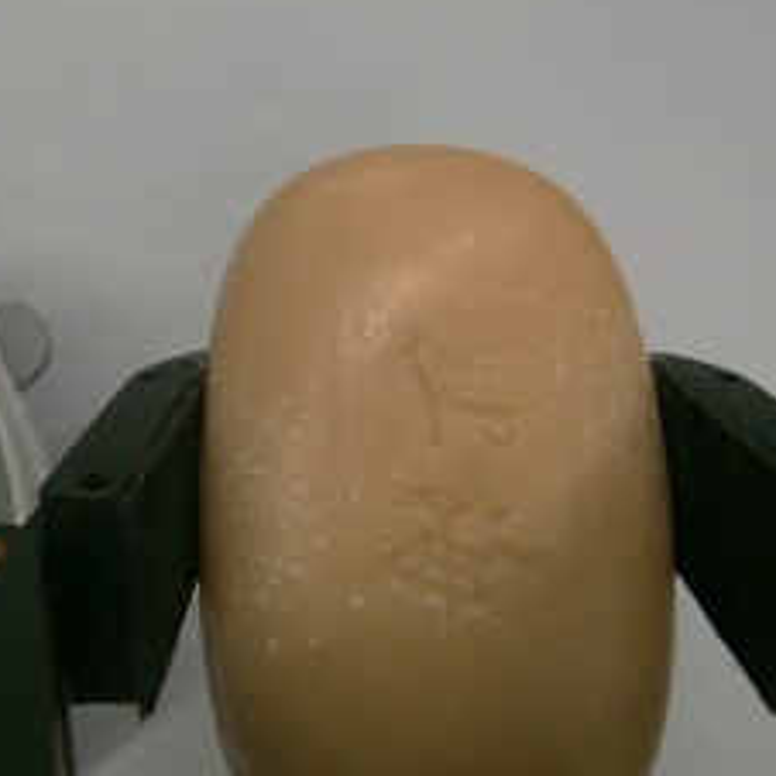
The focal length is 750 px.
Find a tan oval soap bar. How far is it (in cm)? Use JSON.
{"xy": [437, 602], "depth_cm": 7.3}
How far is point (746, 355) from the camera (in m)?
0.201
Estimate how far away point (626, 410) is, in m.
0.085
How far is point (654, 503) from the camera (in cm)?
8.4
